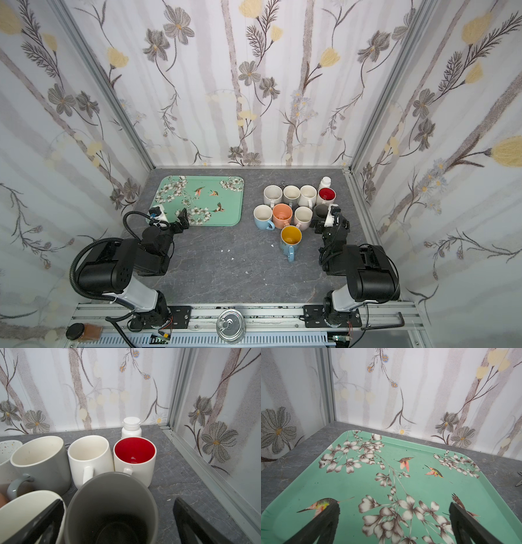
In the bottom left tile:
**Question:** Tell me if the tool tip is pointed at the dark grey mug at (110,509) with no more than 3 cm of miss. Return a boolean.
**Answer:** false

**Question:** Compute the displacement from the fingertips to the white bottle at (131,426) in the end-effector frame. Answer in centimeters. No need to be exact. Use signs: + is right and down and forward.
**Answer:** [4, 0, 18]

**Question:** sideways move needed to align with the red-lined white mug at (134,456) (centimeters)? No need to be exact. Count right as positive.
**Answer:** 4

